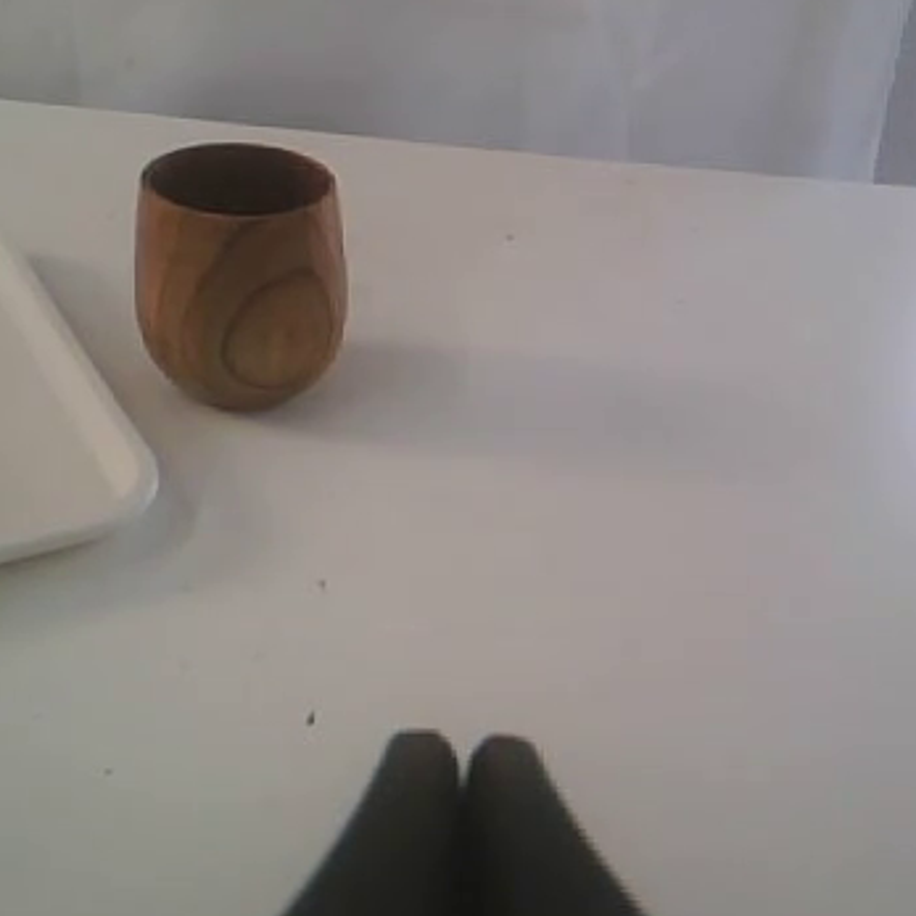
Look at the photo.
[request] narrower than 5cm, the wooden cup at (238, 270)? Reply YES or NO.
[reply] NO
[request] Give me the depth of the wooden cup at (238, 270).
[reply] It's roughly 0.463m from the lens.
